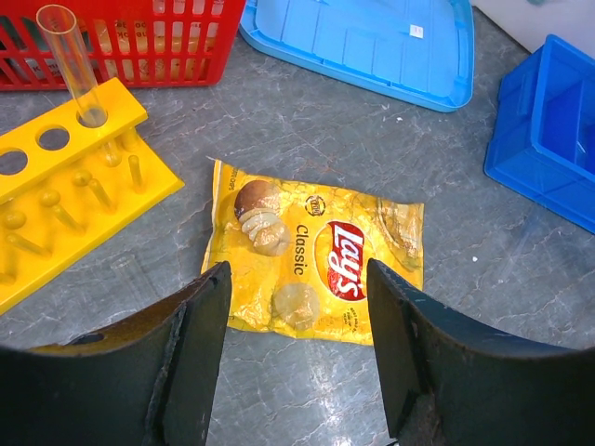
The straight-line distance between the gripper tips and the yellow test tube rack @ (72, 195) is 28 centimeters.
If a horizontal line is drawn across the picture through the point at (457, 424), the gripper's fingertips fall above it.
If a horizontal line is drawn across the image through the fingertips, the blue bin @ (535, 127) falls above it.
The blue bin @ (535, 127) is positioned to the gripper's right.
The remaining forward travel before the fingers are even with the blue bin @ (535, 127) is 28 centimeters.
